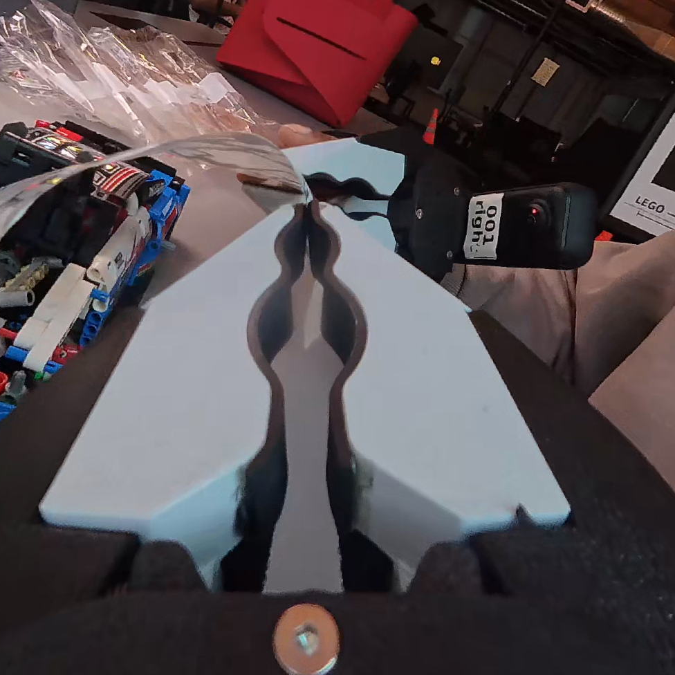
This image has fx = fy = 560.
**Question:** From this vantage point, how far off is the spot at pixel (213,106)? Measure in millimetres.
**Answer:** 649

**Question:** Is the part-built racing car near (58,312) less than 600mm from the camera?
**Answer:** yes

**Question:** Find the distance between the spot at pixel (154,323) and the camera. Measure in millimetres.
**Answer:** 92

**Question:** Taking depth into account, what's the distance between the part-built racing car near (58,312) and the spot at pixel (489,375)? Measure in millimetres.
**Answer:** 216

